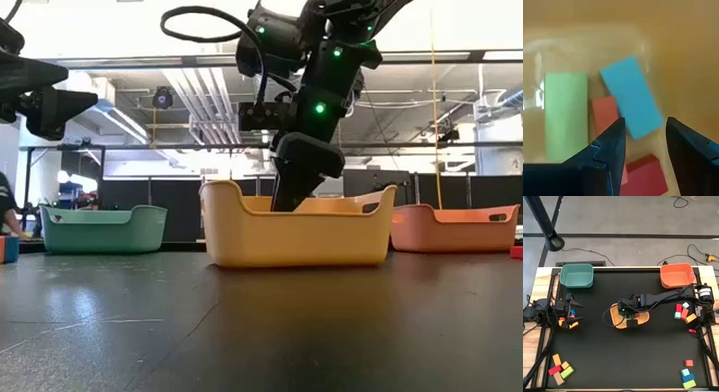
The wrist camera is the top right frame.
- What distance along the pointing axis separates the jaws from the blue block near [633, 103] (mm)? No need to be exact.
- 19 millimeters
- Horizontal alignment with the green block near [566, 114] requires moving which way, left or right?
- left
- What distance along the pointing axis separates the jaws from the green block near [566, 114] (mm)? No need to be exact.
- 10 millimeters
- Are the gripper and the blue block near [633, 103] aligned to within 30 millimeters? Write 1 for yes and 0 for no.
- 1
